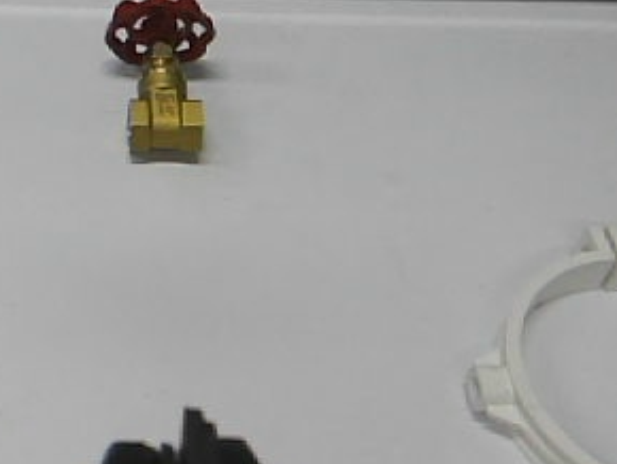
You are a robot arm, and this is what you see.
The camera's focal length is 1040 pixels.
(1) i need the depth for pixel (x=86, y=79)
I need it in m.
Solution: 0.505 metres.
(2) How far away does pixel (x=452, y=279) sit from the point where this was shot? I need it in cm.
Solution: 45.9 centimetres.
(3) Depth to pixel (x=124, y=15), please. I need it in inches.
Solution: 18.9 inches.
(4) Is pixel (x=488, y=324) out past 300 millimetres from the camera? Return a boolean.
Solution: True
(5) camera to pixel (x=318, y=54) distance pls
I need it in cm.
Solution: 54.3 centimetres.
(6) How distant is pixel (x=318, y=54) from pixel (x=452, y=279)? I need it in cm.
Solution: 15.1 centimetres.
